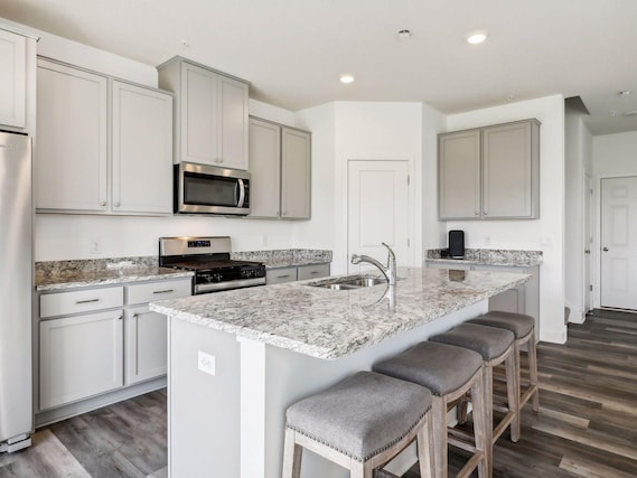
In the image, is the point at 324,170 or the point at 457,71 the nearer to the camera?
the point at 457,71

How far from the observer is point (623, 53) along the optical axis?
10.5 ft

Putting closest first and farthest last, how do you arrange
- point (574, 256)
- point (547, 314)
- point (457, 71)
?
point (457, 71), point (547, 314), point (574, 256)

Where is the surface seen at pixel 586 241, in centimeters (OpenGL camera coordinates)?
(378, -3, -558)

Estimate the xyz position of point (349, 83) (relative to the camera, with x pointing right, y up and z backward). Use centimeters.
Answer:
(31, 153, -391)

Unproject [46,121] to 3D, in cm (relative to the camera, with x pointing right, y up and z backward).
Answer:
(-185, 80, -271)

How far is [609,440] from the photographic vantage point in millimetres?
2311

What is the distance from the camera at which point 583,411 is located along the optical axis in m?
2.68

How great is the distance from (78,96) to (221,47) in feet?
3.62

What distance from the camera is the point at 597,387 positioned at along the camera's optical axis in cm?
308

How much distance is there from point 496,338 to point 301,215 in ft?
9.47

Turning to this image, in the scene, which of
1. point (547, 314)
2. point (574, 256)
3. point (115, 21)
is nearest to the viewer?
point (115, 21)

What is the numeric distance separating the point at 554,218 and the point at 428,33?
2558 mm

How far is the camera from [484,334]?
213 cm

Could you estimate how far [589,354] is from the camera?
3.91 metres

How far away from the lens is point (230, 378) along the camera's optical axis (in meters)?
1.48

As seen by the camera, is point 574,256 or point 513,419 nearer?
point 513,419

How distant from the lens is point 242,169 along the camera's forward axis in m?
3.83

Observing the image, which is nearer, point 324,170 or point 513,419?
point 513,419

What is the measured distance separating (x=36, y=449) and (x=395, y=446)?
217 cm

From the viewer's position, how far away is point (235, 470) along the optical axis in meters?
1.49

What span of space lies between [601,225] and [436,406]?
19.5 feet

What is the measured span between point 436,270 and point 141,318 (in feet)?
7.25
